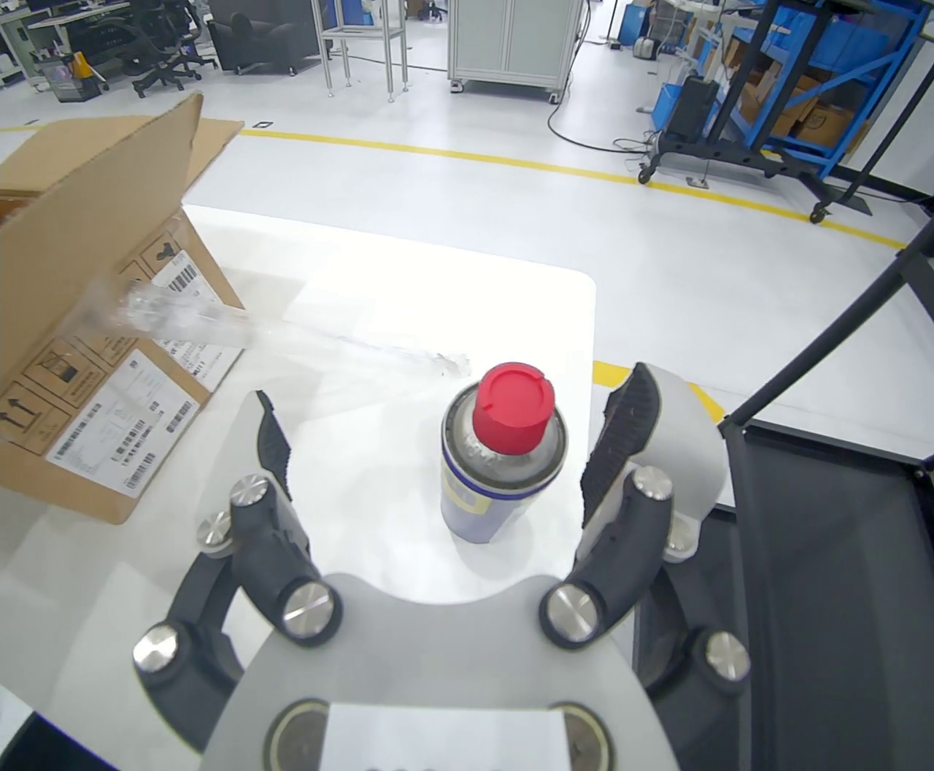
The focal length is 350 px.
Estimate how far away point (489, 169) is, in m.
2.096
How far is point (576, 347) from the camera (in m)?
0.410
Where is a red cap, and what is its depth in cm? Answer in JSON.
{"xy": [514, 408], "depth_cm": 14.5}
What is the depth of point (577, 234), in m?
1.701
